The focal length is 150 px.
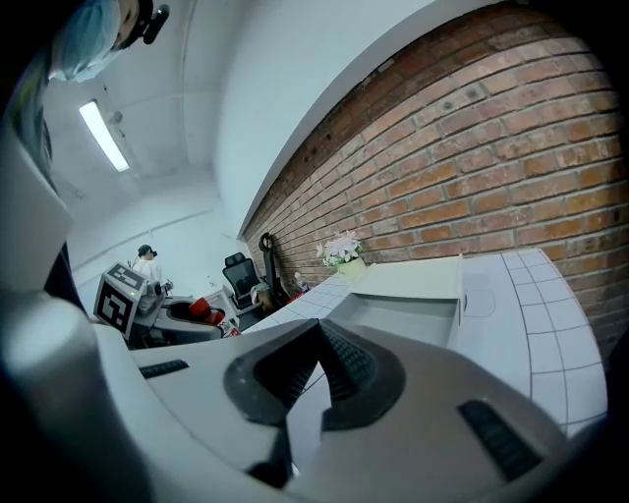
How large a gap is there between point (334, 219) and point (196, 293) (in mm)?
2734

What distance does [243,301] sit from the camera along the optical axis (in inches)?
74.22

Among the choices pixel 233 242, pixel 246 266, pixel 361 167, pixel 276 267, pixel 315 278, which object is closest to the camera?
pixel 361 167

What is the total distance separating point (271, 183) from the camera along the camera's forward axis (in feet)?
3.251

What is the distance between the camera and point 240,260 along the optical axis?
91.55 inches

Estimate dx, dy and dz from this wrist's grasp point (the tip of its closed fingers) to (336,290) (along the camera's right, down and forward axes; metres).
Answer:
(0.077, 0.109, 0.452)

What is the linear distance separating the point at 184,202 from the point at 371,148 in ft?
10.496

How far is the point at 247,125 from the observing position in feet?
2.719

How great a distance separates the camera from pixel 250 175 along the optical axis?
1.040 m

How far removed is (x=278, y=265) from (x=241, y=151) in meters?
1.193

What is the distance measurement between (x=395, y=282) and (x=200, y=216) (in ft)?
10.322

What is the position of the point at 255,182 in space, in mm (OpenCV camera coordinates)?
(-475, -497, 1009)

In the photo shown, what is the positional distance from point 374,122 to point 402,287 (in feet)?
1.800

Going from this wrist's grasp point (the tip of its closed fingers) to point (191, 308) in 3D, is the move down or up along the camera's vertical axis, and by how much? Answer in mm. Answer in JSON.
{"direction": "down", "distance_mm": 45}

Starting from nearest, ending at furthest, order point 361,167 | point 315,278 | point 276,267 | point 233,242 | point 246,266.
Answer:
point 361,167 < point 315,278 < point 276,267 < point 246,266 < point 233,242

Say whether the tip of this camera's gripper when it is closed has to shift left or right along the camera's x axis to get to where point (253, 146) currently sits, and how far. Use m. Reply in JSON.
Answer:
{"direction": "left", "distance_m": 0.443}

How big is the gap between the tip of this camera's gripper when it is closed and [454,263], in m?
0.319

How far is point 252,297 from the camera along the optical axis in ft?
4.466

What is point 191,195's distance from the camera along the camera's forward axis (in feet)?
7.275

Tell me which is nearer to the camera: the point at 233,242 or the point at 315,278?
the point at 315,278

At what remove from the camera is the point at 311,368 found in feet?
0.291

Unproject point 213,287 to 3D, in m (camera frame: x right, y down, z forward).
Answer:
(-1.827, 0.681, 2.235)

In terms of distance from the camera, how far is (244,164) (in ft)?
3.528

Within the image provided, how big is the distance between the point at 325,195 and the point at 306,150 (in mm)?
272

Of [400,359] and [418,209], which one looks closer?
[400,359]

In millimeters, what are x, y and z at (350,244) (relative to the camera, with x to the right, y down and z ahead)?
(123, -17, 562)

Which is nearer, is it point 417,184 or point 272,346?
point 272,346
